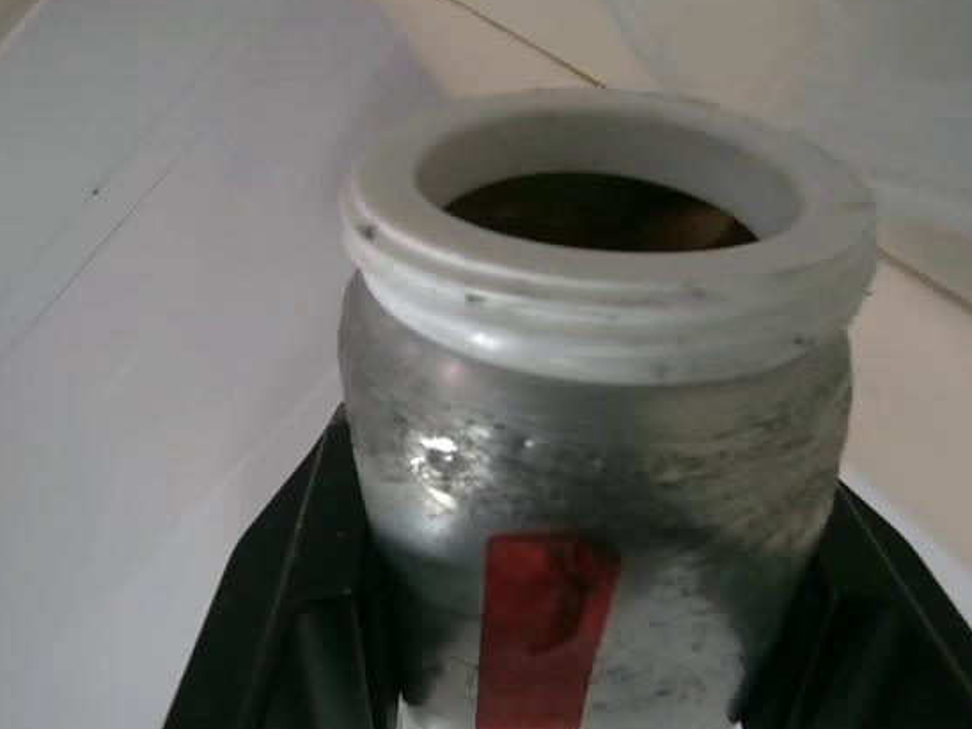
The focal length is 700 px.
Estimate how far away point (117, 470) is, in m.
0.837
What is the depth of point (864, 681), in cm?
6.3
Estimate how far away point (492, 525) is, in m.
0.056
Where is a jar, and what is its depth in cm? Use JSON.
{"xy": [595, 517], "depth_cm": 5.4}
